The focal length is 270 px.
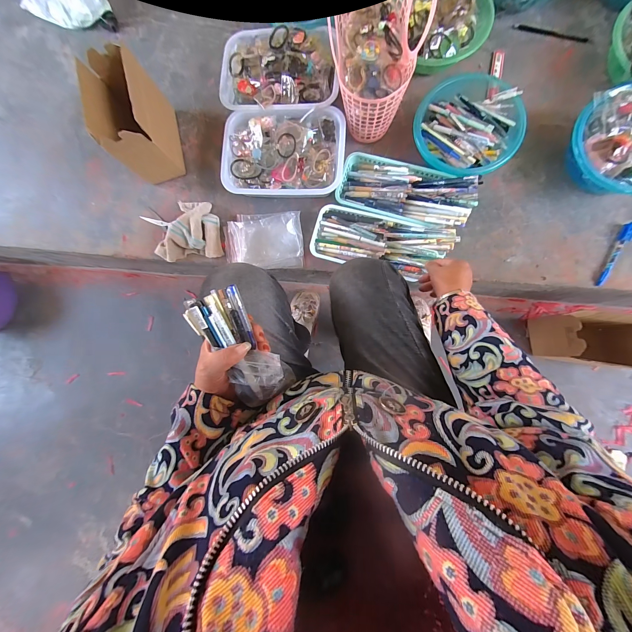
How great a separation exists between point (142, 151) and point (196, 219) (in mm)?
174

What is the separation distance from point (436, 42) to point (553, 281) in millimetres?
613

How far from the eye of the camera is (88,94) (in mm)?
558

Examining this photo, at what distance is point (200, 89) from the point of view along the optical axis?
2.450 feet

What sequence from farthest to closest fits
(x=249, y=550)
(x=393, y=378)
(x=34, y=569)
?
(x=34, y=569) > (x=393, y=378) > (x=249, y=550)

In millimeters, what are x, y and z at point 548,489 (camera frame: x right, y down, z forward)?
(142, 106, 166)

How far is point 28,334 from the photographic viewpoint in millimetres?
961

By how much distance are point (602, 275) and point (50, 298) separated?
5.371 feet

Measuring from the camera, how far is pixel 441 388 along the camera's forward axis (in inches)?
16.18

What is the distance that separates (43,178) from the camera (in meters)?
0.776

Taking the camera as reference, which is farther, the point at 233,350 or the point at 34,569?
the point at 34,569

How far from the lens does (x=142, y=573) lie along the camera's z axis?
0.190 metres

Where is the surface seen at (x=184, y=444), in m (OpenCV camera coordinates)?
(-0.155, 0.152, 0.321)

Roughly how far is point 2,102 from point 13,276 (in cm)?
53.0

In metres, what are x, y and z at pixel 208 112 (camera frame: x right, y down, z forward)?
(-0.295, -0.556, 0.745)

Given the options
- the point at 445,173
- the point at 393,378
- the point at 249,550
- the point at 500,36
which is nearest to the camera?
the point at 249,550

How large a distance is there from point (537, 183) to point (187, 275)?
1.010 meters

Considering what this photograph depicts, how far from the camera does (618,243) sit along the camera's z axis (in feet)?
1.998

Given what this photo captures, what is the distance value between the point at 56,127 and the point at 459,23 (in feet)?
3.569

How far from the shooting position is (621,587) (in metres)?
0.121

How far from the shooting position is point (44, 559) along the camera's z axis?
3.257ft

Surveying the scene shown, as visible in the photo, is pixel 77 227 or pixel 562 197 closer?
pixel 562 197
